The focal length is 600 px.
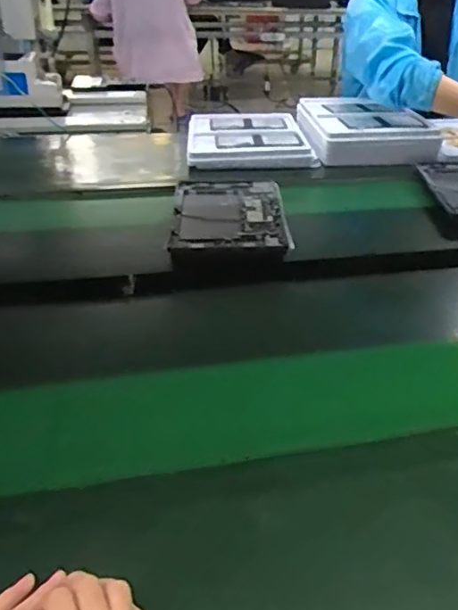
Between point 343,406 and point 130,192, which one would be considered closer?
point 343,406

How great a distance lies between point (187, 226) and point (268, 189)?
0.172 m

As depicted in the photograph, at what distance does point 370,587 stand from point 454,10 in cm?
130.3

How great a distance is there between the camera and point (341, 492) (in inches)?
18.88

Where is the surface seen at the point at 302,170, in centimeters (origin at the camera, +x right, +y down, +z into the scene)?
(13.8, -25.4, 110.9)

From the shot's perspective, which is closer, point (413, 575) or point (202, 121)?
point (413, 575)

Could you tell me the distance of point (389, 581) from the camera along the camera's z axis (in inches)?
17.29

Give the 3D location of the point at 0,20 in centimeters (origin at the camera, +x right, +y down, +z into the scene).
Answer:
(-52.8, -66.4, 139.8)

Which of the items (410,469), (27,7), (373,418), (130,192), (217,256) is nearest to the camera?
(410,469)

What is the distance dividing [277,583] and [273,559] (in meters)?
0.016

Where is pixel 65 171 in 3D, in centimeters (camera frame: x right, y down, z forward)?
(-39.6, -32.9, 149.1)

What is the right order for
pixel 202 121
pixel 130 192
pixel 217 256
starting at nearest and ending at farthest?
pixel 217 256, pixel 130 192, pixel 202 121

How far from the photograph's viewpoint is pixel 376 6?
1.228 m

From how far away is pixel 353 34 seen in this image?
127.9 centimetres

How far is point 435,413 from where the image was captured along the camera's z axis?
1.929ft

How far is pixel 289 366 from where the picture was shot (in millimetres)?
632

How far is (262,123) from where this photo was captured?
1.305 meters

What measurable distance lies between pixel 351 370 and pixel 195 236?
33.9 cm

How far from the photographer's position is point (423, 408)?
0.594 m

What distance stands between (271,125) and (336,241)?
16.50 inches

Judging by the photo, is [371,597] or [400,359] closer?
[371,597]

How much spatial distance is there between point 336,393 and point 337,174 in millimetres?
629

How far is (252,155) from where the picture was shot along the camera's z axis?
3.735 feet
